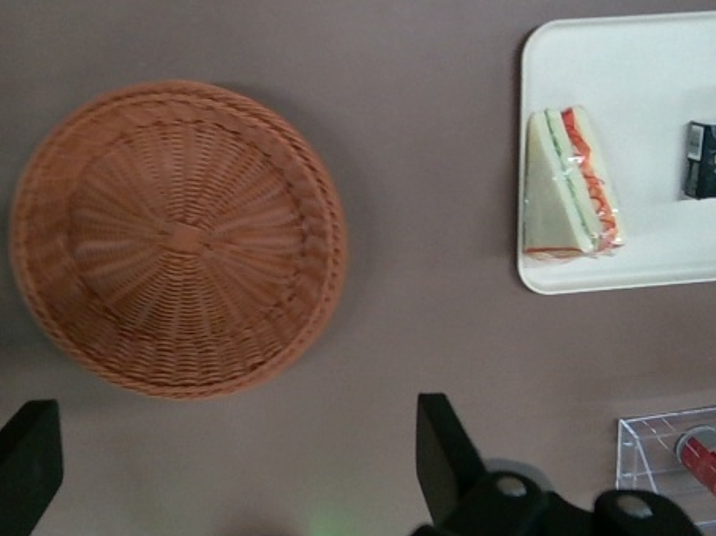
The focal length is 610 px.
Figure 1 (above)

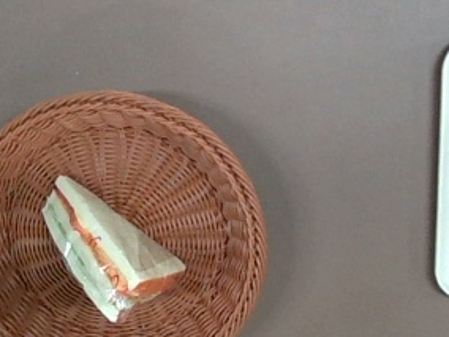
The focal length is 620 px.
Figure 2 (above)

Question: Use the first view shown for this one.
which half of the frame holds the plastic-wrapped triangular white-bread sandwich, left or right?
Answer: right

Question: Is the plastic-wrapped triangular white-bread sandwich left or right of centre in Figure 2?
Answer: left

